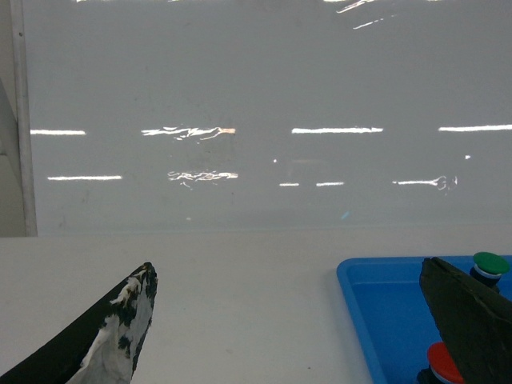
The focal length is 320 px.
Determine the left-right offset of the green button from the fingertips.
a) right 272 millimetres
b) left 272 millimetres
a
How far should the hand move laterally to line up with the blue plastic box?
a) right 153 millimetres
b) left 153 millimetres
a
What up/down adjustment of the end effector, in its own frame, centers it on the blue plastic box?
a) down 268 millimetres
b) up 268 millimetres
a
